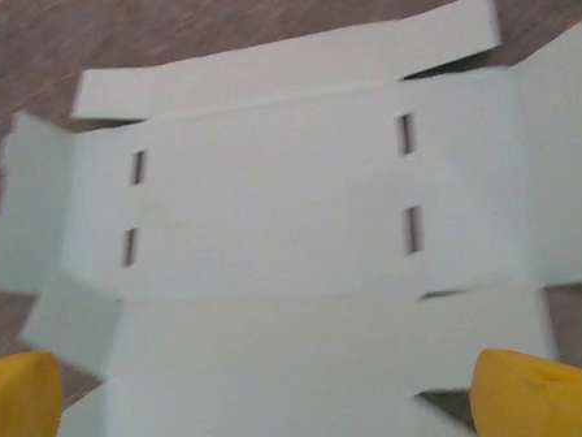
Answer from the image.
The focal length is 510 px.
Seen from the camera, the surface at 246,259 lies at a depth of 25 centimeters.
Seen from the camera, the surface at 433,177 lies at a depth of 23 centimeters.
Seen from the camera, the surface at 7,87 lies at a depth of 34 centimeters.
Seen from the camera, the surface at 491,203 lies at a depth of 22 centimeters.
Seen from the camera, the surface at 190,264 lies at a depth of 26 centimeters.
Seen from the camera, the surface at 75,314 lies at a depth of 25 centimeters.
